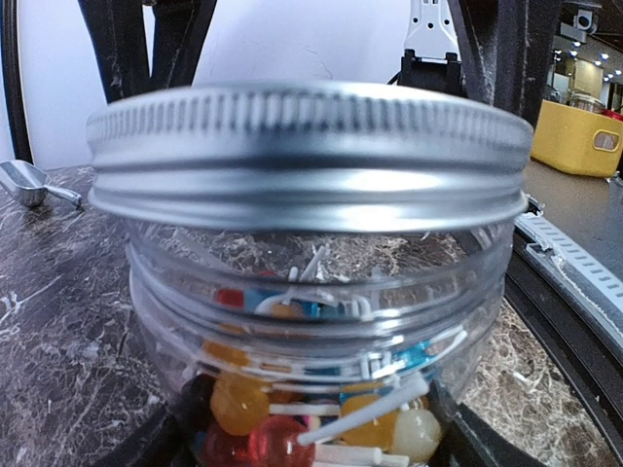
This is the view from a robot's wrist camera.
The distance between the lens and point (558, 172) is four hundred fifty-eight millimetres.
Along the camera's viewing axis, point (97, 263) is two hundred twenty-three millimetres out.
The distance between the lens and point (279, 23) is four hundred ninety-four millimetres.
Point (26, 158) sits five hundred forty-seven millimetres from the camera.
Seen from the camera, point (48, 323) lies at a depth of one hundred fifty-nine millimetres.
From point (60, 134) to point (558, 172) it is nine hundred sixty-four millimetres.
